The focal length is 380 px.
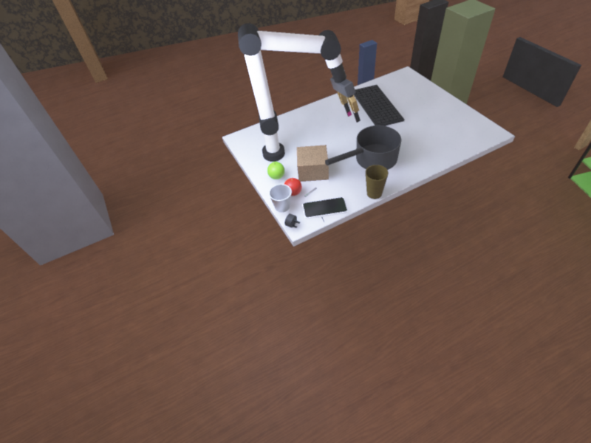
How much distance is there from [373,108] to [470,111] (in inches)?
16.70

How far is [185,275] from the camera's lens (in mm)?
2282

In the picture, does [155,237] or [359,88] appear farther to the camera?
[155,237]

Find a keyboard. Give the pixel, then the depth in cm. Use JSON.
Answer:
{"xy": [377, 105], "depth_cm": 174.1}

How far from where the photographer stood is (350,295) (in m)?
2.112

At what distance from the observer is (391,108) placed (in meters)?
1.723

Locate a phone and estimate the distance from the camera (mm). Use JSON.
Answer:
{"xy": [324, 207], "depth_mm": 1388}

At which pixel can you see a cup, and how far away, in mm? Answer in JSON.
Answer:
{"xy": [375, 185], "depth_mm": 1340}

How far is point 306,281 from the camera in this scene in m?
2.190

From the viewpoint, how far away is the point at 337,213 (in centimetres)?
136.8

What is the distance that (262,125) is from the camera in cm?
144.5

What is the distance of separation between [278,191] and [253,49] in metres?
0.481

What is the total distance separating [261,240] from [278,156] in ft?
3.083

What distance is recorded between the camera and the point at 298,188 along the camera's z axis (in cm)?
141.0

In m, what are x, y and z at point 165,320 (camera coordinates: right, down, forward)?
(-0.716, 0.546, 2.104)

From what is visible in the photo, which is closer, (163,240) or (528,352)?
(528,352)

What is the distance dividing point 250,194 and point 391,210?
0.960 metres

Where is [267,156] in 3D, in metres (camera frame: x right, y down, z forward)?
(-0.116, -0.264, 1.565)

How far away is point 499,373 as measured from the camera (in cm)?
179.5

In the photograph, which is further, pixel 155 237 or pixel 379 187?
pixel 155 237

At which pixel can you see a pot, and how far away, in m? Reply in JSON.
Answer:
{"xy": [376, 144], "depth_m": 1.594}
